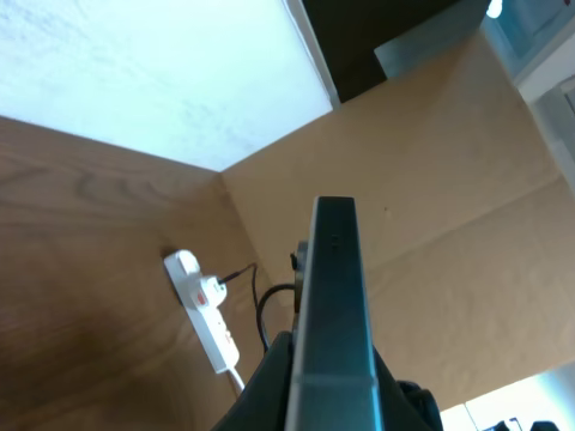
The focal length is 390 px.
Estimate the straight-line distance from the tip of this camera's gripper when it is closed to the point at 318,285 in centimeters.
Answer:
2.1

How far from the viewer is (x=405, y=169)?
3.110 feet

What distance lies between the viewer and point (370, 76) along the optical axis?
0.973m

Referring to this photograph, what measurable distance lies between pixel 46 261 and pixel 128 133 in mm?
286

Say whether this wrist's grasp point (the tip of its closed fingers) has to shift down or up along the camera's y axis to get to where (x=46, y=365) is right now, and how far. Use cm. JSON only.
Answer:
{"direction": "down", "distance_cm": 10.9}

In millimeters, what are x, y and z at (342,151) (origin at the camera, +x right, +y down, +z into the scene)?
(142, -165, 996)

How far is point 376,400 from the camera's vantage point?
60 mm

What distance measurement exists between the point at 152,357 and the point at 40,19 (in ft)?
1.302

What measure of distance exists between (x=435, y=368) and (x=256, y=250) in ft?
1.777

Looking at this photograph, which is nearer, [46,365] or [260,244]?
[46,365]

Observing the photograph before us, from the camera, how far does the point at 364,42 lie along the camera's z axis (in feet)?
2.848

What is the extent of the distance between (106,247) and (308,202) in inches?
22.25

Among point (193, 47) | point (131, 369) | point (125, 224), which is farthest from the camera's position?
point (125, 224)

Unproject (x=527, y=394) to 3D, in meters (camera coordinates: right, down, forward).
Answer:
(1.940, 1.450, 2.946)

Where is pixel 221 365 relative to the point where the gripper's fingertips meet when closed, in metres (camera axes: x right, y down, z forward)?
(-0.112, 0.205, 0.535)

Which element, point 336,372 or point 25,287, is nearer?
point 336,372

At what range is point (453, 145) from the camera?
91.5cm

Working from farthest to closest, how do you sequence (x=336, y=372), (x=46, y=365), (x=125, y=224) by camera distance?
(x=125, y=224) → (x=46, y=365) → (x=336, y=372)

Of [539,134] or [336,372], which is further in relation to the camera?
[539,134]

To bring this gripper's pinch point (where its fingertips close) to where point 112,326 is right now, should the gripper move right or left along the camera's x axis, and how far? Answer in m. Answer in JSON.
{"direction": "left", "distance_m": 0.217}

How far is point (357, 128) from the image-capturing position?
0.984m

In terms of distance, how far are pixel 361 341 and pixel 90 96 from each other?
55.8 centimetres

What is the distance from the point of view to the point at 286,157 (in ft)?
3.408

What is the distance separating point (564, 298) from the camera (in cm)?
84.2

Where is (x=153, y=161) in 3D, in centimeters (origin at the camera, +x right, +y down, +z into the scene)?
(-25.7, -10.6, 78.4)

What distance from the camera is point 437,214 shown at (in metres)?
0.925

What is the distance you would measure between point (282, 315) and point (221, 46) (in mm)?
690
